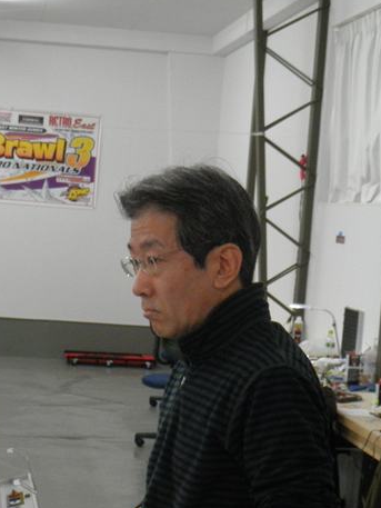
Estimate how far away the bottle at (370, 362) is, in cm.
702.9
